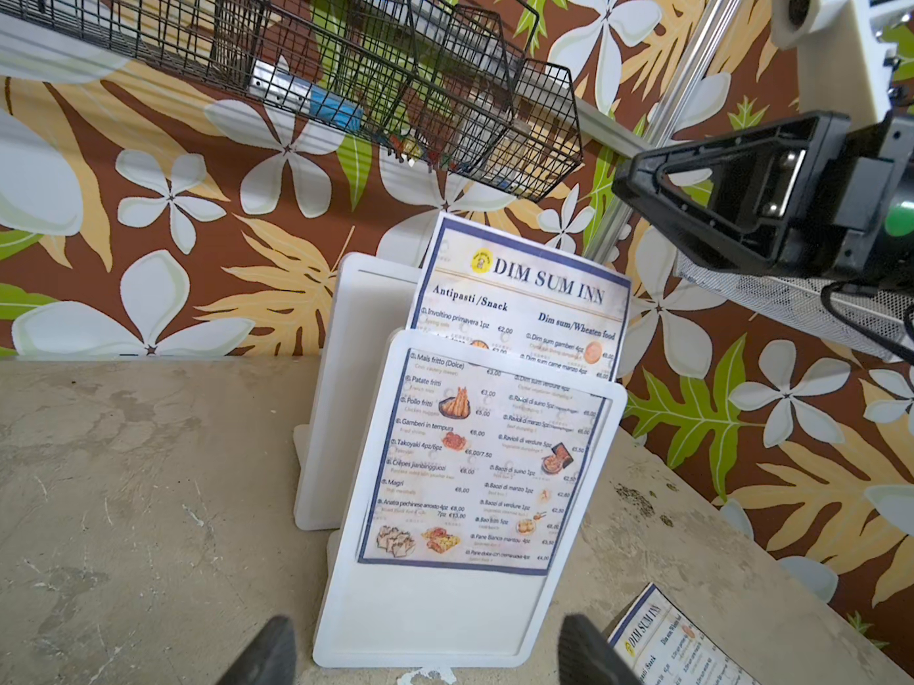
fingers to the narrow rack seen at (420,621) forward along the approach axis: 5.6 inches
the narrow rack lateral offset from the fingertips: left by 0.3 inches
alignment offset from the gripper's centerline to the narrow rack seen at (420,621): left by 0.3 inches, down by 7.3 inches
